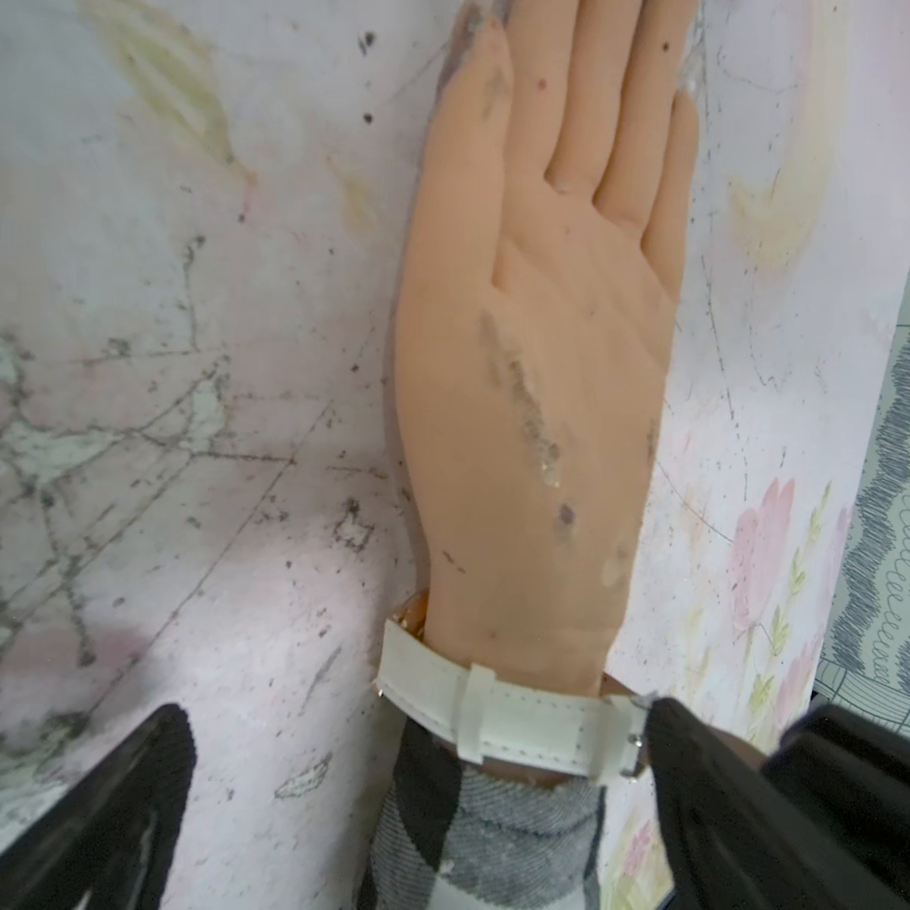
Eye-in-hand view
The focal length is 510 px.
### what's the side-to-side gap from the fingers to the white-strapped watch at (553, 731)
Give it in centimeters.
3 to the right

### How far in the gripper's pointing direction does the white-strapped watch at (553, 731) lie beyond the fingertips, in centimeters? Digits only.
1

